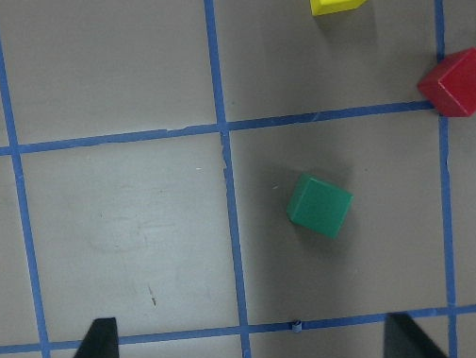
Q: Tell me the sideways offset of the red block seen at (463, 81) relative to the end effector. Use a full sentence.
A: The lateral move that lines the hand up with the red block seen at (463, 81) is 9.0 in right.
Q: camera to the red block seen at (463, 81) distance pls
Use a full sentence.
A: Along the camera's viewing axis, the red block seen at (463, 81) is 16.8 in out.
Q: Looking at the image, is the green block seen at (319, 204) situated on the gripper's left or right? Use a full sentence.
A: Relative to my fingers, the green block seen at (319, 204) is on my right.
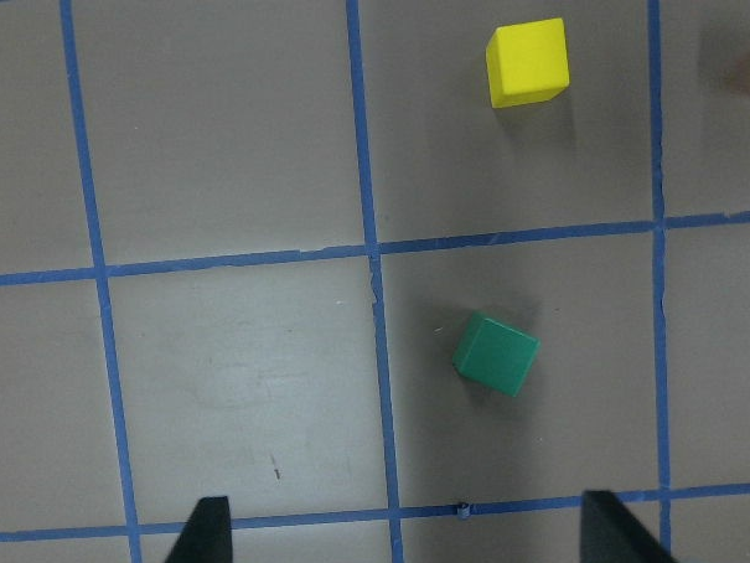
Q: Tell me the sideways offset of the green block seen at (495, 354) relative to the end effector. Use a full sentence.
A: The lateral move that lines the hand up with the green block seen at (495, 354) is 3.7 in right.
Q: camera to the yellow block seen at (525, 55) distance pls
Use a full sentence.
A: Along the camera's viewing axis, the yellow block seen at (525, 55) is 16.7 in out.
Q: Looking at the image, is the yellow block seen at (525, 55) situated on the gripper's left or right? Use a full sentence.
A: Relative to my fingers, the yellow block seen at (525, 55) is on my right.
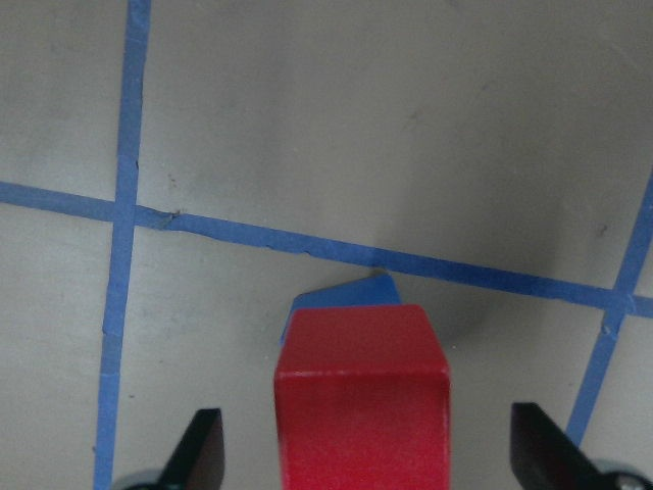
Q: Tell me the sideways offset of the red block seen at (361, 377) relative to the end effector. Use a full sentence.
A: The lateral move that lines the hand up with the red block seen at (361, 377) is 0.1 in left.
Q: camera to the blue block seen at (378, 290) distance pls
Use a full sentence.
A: Along the camera's viewing axis, the blue block seen at (378, 290) is 8.1 in out.
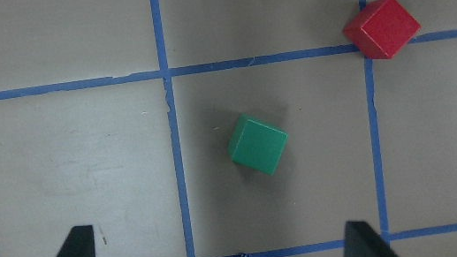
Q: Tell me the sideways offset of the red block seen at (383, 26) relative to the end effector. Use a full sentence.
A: The lateral move that lines the hand up with the red block seen at (383, 26) is 7.8 in right.
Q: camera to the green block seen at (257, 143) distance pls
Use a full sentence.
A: Along the camera's viewing axis, the green block seen at (257, 143) is 17.4 in out.
